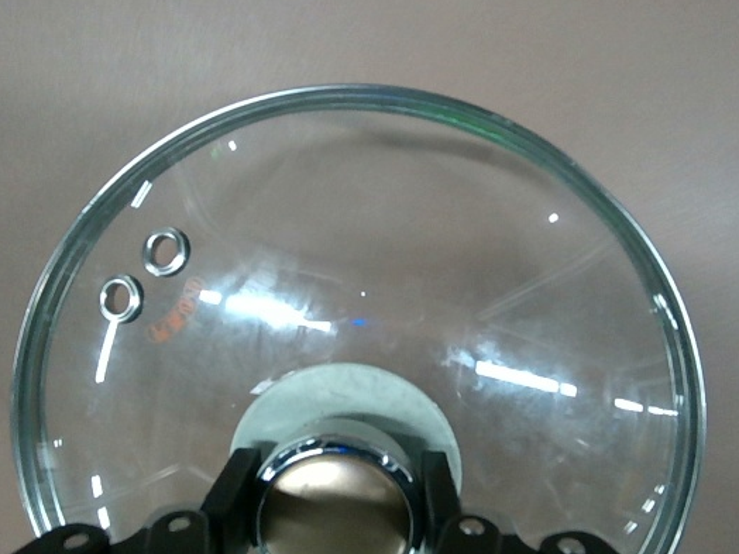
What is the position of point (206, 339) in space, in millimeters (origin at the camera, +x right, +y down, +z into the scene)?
(-77, 29, 258)

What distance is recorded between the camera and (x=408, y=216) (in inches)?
9.76

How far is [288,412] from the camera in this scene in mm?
160

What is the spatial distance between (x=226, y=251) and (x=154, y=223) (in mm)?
34

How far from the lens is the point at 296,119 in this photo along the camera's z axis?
0.786 feet

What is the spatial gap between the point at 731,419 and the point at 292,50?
26.3cm

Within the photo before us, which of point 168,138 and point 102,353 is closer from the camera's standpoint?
point 168,138

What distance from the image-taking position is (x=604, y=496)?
0.252 meters

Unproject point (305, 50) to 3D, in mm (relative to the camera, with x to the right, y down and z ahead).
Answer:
(-27, -97, 235)

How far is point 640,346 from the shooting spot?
0.818 feet

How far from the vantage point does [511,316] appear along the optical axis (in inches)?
9.92

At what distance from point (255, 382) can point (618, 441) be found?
0.172 m

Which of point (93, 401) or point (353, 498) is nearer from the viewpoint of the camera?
point (353, 498)

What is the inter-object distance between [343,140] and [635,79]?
0.126m

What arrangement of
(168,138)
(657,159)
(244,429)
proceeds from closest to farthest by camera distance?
(244,429) → (168,138) → (657,159)

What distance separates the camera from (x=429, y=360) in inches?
9.98

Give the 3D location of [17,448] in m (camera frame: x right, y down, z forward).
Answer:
(-0.122, 0.060, 0.187)

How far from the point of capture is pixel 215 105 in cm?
24.1

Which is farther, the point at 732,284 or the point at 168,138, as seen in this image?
the point at 732,284

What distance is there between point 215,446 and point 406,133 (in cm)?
17.2

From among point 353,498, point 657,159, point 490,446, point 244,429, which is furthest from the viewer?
point 490,446

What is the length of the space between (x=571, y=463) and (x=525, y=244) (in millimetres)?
106

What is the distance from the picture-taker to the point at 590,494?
0.830 ft
